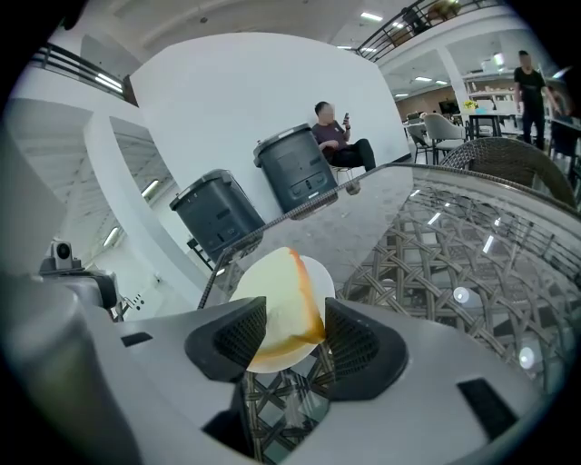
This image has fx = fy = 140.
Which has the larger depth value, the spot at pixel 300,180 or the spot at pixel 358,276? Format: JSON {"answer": "spot at pixel 300,180"}
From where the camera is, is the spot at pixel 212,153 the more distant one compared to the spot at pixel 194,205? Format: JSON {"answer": true}
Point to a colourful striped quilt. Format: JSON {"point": null}
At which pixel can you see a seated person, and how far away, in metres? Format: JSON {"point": [338, 137], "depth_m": 1.445}
